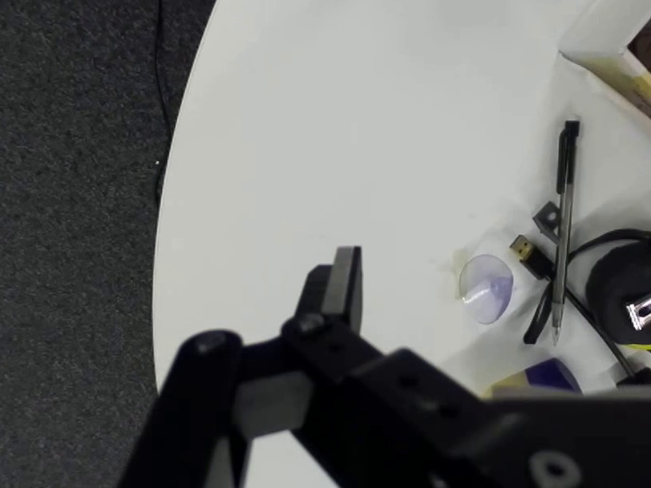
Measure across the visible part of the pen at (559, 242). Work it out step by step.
True size ≈ 13.6 cm
Endpoints: (552, 327), (570, 120)
Apparent size = sqrt((570 - 552)^2 + (327 - 120)^2) = 208 px
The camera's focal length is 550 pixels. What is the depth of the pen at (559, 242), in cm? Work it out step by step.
Distance from the camera = focal length * true size / apparent size = 550 * 13.6 / 208 = 36.0 cm
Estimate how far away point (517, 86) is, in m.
0.340
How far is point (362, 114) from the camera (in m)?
0.347
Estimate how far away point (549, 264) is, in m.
0.362
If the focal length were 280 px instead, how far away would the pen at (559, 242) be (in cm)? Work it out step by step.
Distance from the camera = focal length * true size / apparent size = 280 * 13.6 / 208 = 18.3 cm
